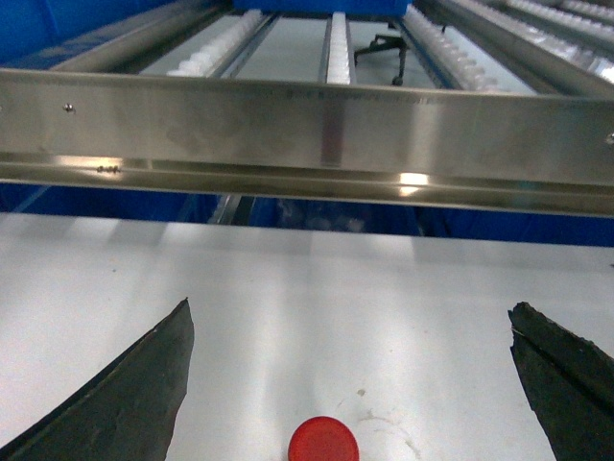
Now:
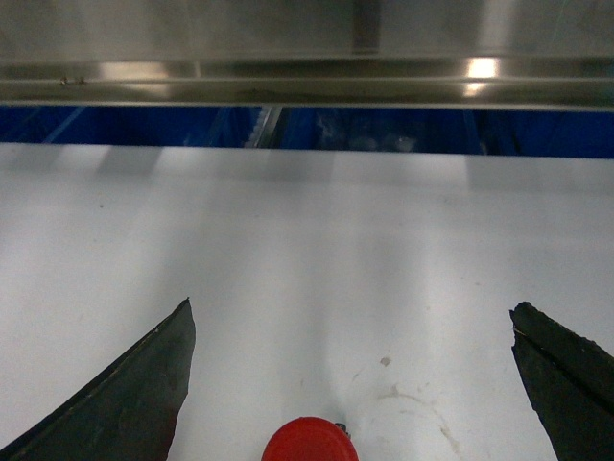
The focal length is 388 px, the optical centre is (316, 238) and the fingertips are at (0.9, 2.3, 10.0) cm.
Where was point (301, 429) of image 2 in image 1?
[315, 426]
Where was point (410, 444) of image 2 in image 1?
[384, 454]
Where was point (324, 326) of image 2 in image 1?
[311, 366]
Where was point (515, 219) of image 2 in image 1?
[450, 284]
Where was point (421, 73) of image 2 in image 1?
[373, 180]
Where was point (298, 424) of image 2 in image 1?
[313, 422]
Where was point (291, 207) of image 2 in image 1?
[278, 274]
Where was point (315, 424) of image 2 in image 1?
[325, 422]
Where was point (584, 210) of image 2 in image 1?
[497, 278]
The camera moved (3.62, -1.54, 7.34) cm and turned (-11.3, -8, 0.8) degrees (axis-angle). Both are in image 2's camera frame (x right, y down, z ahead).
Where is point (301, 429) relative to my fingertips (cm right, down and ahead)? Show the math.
Match in image 1: (315, 426)
Lens distortion: small
Corrected for the turn = (315, 426) rotated by (11.3, 8, -0.8) degrees = (370, 340)
Shift in y = 340 - 429 = -89 px
Pixels from centre = 340 - 238 = 102 px
Depth = (focal length * move down - pixels from centre * move ahead) / shift = (388 * (-1.54) - 102 * 7.34) / (-89) = (-597.52 - 748.68) / (-89) = -1346.2 / (-89) = 15.1 cm
Right of the camera = (x - centre x) * depth / focal length = (301 - 316) * 15.1 / 388 = -0.6 cm
Down from the camera = (y - centre y) * depth / focal length = (429 - 238) * 15.1 / 388 = 7.4 cm
Offset = (right, down, depth) - fingertips = (-0.6, 7.4, 15.1) - (0.9, 2.3, 10.0) = (-1.5, 5.1, 5.1) cm
Between the fingers? no
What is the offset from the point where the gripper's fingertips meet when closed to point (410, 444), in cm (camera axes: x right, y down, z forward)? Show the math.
Match in image 1: (384, 454)
Lens distortion: small
Corrected for the turn = (384, 454) rotated by (11.3, 8, -0.8) degrees = (436, 367)
Shift in y = 367 - 444 = -77 px
Pixels from centre = 367 - 238 = 129 px
Depth = (focal length * move down - pixels from centre * move ahead) / shift = (388 * (-1.54) - 129 * 7.34) / (-77) = (-597.52 - 946.86) / (-77) = -1544.38 / (-77) = 20.1 cm
Right of the camera = (x - centre x) * depth / focal length = (410 - 316) * 20.1 / 388 = 4.9 cm
Down from the camera = (y - centre y) * depth / focal length = (444 - 238) * 20.1 / 388 = 10.7 cm
Offset = (right, down, depth) - fingertips = (4.9, 10.7, 20.1) - (0.9, 2.3, 10.0) = (4.0, 8.4, 10.1) cm
Between the fingers? no
